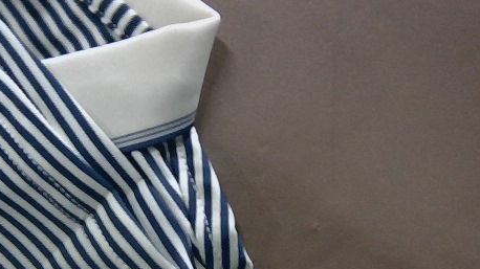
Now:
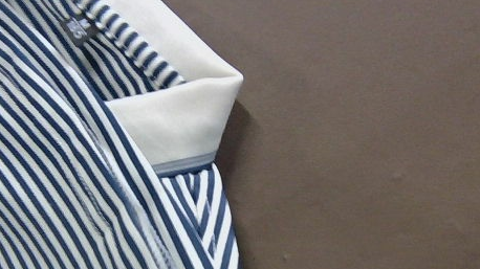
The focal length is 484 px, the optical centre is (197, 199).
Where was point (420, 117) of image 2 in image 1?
out of view
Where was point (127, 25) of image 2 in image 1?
moved
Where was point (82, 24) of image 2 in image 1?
moved
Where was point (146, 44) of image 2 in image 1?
moved
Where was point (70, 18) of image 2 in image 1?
moved
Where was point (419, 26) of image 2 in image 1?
out of view
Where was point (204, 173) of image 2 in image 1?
moved
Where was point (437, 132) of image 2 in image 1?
out of view
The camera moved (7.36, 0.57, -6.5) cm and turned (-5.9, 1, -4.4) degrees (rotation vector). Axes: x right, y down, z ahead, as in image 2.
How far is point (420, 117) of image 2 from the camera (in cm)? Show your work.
Match in image 1: out of view, so can't triangulate
Estimated depth ≈ 23.4 cm
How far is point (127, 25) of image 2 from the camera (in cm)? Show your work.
Match in image 1: it moved, so can't triangulate
Estimated depth ≈ 23.0 cm
